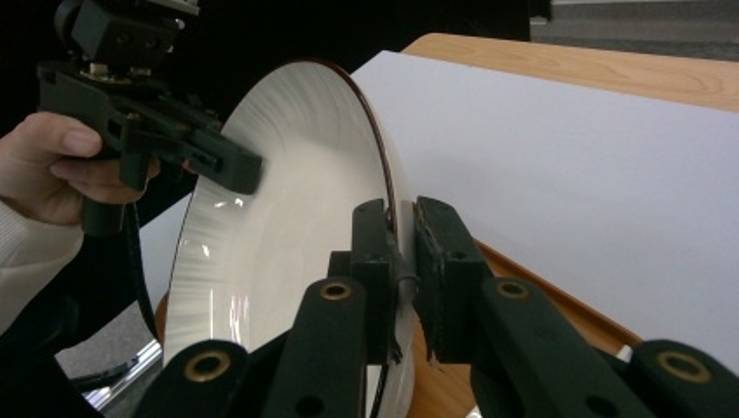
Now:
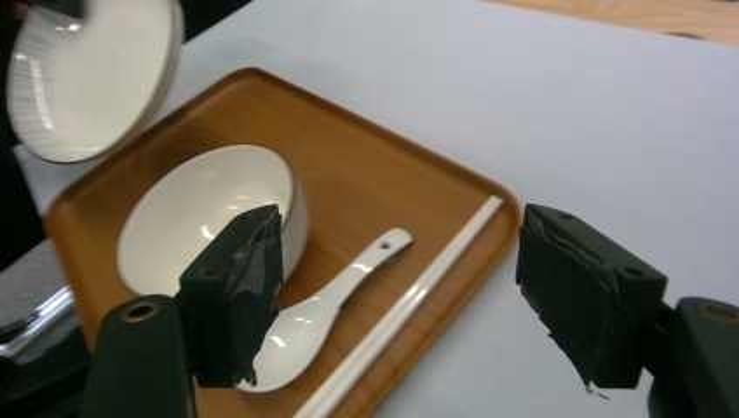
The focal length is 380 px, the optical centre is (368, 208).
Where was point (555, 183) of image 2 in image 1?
[705, 332]
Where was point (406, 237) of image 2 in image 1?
hidden
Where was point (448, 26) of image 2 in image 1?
[543, 117]
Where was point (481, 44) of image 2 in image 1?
[585, 139]
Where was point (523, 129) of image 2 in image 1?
[650, 252]
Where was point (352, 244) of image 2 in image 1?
[457, 389]
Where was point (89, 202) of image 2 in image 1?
hidden
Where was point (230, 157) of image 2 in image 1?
hidden
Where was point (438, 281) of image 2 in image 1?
out of view
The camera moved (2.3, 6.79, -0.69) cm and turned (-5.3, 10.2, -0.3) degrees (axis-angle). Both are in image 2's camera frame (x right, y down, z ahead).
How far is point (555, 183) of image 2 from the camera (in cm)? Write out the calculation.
Same point in image 1: (705, 332)
Lens distortion: small
Corrected for the turn = (705, 332) rotated by (5.3, -10.2, 0.3) degrees = (593, 283)
Disparity in y = 283 - 183 = 100 px
Pixels from centre = 283 - 208 = 75 px
Depth = (focal length × move down - pixels from centre × move ahead) / disparity = (380 × 6.79 - 75 × (-0.69)) / 100 = (2580.2 - (-51.75)) / 100 = 2631.95 / 100 = 26.3 cm
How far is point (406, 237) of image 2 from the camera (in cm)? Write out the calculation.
Same point in image 1: hidden, so can't triangulate
Estimated depth ≈ 25.1 cm
